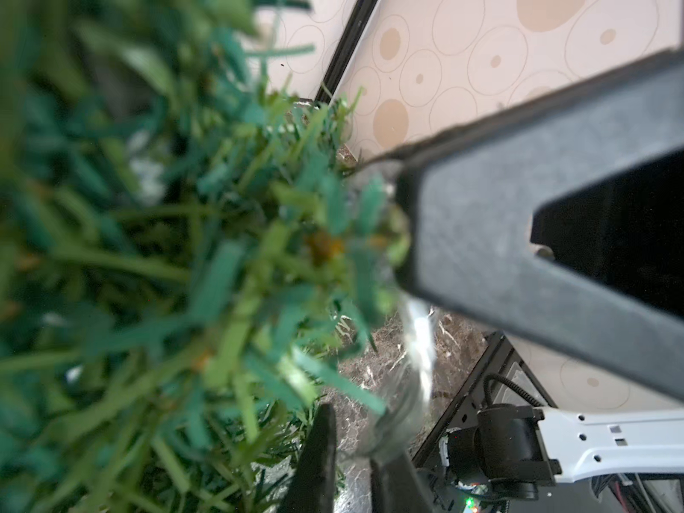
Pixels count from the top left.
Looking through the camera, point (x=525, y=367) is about 24.2 inches away.
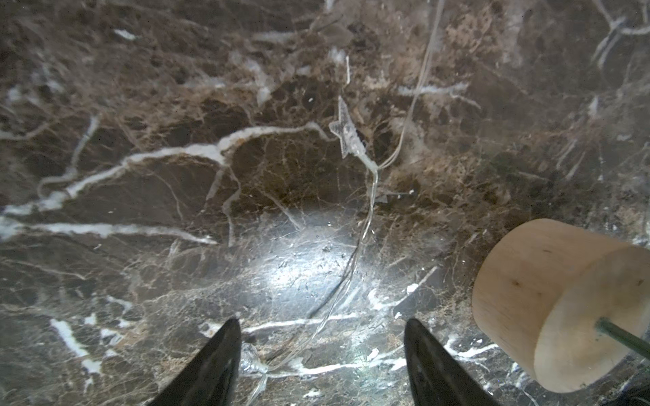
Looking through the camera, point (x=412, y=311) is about 6.9 inches away.
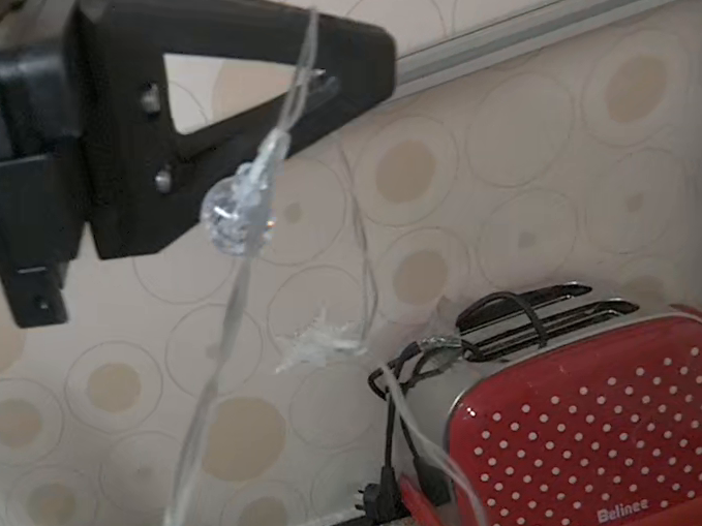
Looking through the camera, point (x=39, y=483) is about 27.3 inches away.
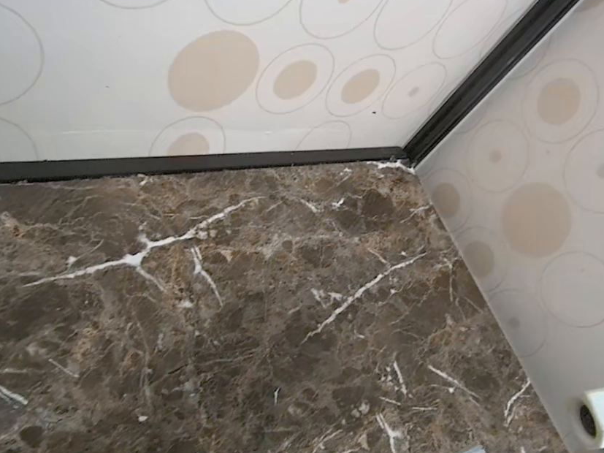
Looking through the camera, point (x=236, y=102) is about 23.9 inches away.
